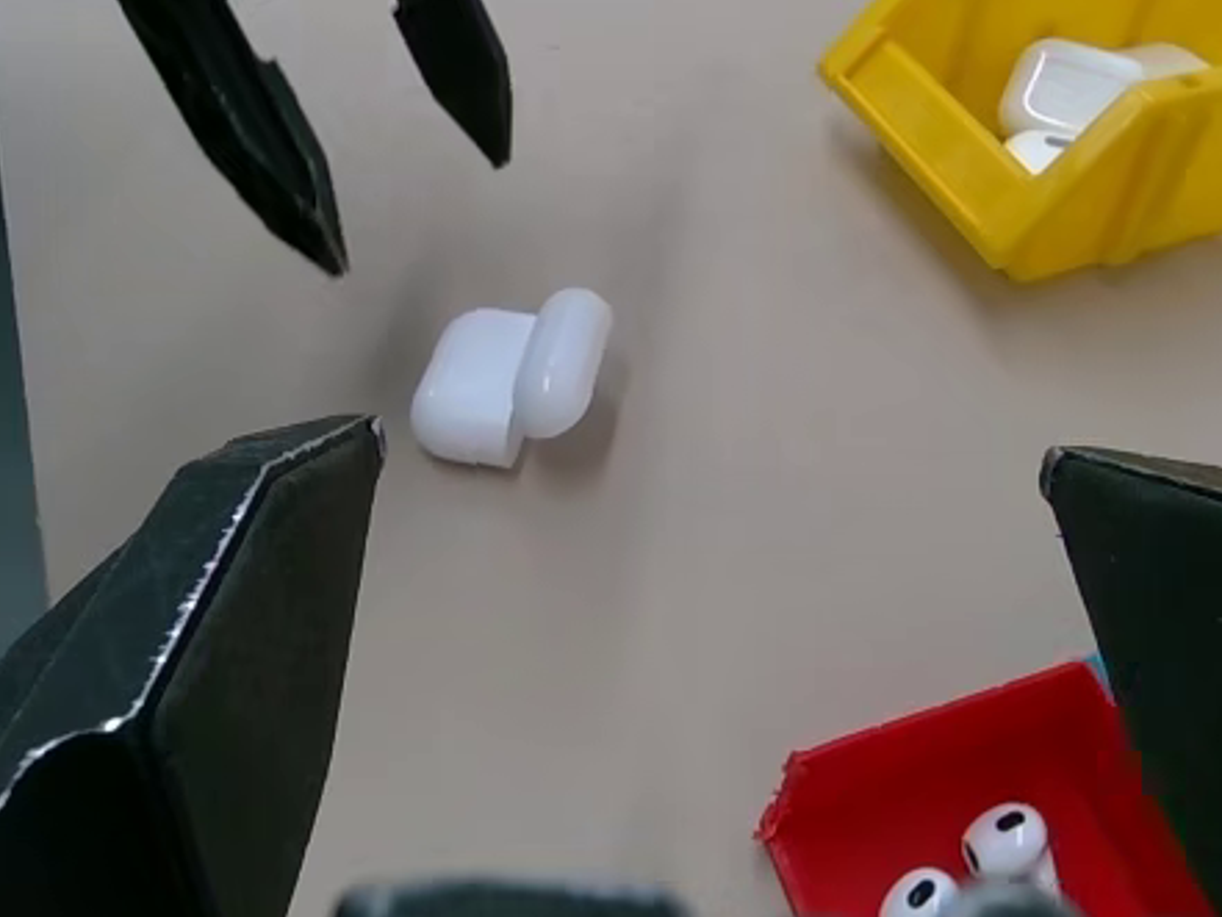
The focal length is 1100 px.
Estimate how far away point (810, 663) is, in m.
0.262
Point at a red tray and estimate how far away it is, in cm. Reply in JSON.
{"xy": [871, 804], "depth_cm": 23.2}
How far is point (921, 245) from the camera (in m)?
0.378
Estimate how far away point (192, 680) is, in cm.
6.0
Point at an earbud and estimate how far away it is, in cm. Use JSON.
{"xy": [1007, 838], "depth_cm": 22.1}
